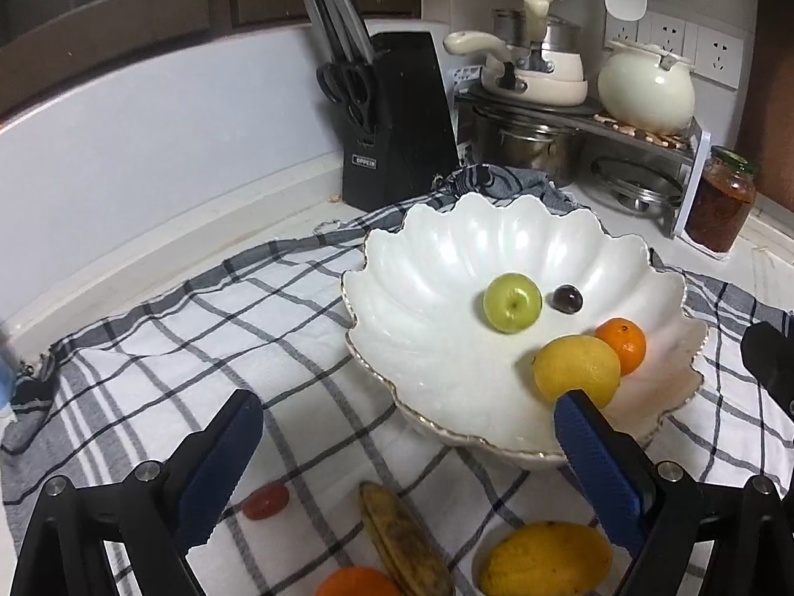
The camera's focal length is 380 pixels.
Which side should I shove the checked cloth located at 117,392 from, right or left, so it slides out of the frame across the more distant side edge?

left

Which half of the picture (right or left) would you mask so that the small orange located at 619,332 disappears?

right

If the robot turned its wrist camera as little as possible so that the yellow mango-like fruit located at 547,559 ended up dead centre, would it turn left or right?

right

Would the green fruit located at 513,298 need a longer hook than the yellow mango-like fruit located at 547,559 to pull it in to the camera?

yes

